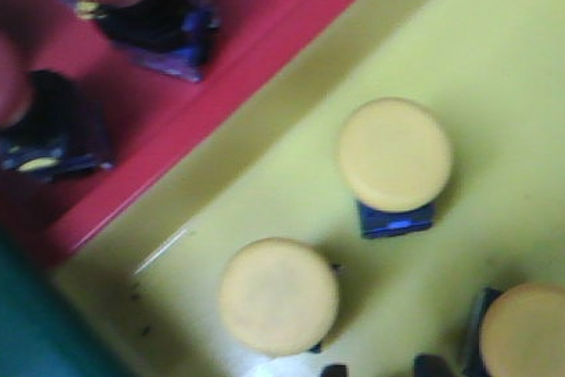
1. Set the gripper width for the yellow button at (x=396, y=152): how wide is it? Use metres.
Around 0.037 meters across.
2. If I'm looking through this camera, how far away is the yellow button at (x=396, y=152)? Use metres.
Roughly 0.213 meters.
